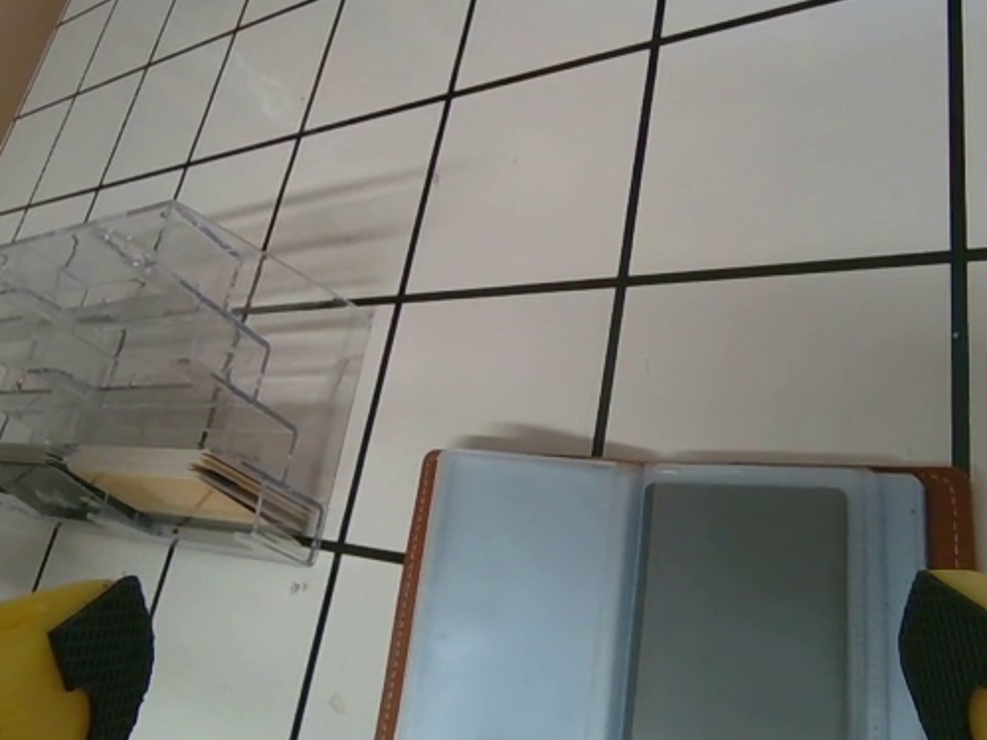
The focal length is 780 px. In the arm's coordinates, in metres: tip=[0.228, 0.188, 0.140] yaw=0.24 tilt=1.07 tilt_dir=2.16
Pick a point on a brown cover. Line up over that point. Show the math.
Brown cover: at (948, 491)
Going straight down, the gripper lands at: (796, 684)
Gap right in the image ≈ 0.042 m
Gap up in the image ≈ 0.040 m
Image right, in the arm's axes = (cos(yaw), sin(yaw)) = (cos(0.24), sin(0.24)) = (0.971, 0.238)
Image up, in the arm's axes = (-sin(yaw), cos(yaw)) = (-0.238, 0.971)
Move = gap right * image right + gap up * image up = 0.042 * (0.971, 0.238) + 0.040 * (-0.238, 0.971) = (0.031, 0.049) m
Target = tip + move = (0.228, 0.188) + (0.031, 0.049) = (0.259, 0.237) m
Distance to move = sqrt(0.031^2 + 0.049^2) = 0.058 m
Lined up before moving (within 0.02 m)? 0.058 >= 0.02, so no
